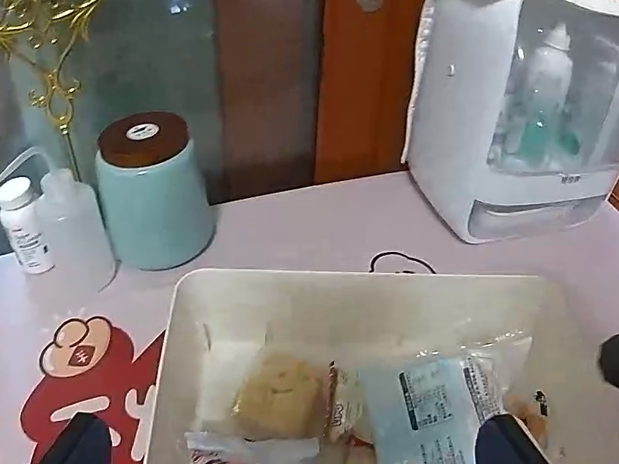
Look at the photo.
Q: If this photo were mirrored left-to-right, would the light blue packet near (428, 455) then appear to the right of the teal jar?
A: No
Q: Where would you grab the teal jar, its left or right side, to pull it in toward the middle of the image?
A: Right
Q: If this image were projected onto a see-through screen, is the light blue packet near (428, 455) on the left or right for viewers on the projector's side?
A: Right
